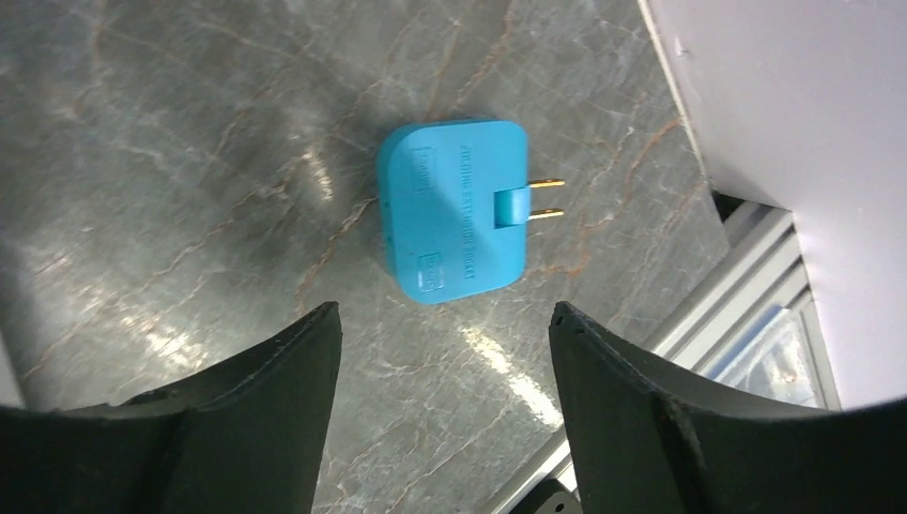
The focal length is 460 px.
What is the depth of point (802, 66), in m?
0.200
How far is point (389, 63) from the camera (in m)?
0.155
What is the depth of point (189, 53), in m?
0.131
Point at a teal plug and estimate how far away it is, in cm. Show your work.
Location: (455, 209)
Endpoints: (465, 120), (480, 292)
Span in pixels = √((480 - 465)² + (292 - 120)²) = 173 px
Actual span ≈ 6.5 cm
Depth = focal length · actual span / span in pixels = 460 · 6.5 / 173 = 17.3 cm
